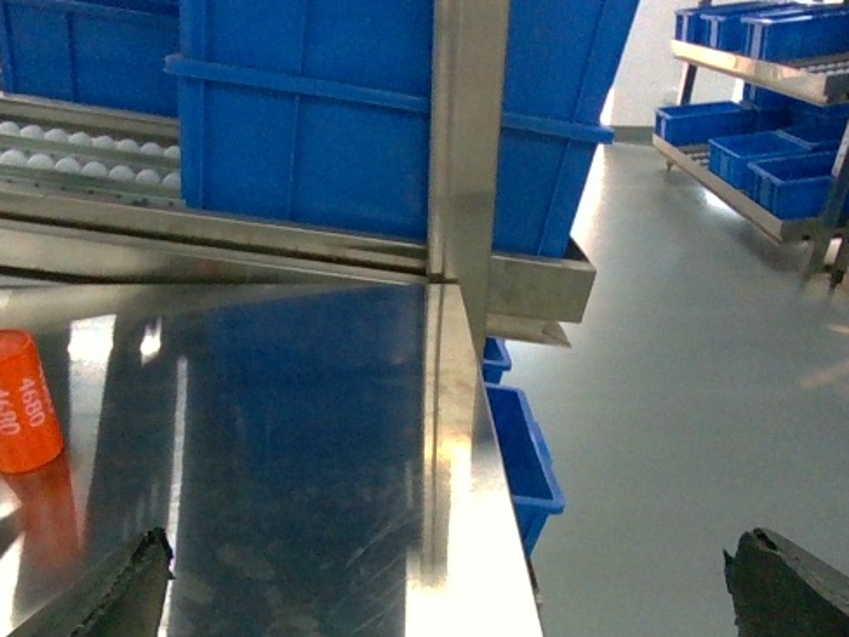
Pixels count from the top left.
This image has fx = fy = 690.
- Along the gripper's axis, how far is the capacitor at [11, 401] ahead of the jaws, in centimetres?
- Around 28.8cm
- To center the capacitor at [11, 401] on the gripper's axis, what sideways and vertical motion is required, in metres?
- Left 0.245m; down 0.150m
